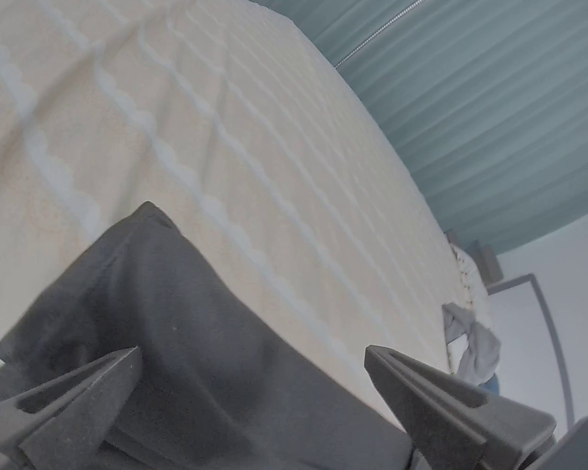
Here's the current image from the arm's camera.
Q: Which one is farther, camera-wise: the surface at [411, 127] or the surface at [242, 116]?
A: surface at [411, 127]
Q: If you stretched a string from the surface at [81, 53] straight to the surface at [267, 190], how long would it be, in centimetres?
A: 20.8
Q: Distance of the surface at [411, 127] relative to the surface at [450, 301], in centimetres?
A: 101.2
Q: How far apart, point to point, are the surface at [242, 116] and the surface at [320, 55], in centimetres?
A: 94.4
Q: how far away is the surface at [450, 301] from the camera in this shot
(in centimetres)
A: 74.8
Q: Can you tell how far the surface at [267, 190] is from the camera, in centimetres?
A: 22.9
